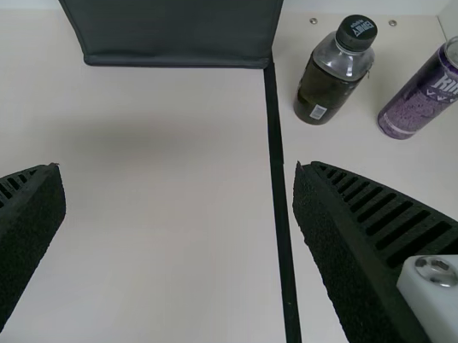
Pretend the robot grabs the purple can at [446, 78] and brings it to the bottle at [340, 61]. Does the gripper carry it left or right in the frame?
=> Left
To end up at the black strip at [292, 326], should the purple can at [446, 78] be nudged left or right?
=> Left
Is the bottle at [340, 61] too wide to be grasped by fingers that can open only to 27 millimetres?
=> Yes
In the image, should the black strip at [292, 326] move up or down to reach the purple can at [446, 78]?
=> Up
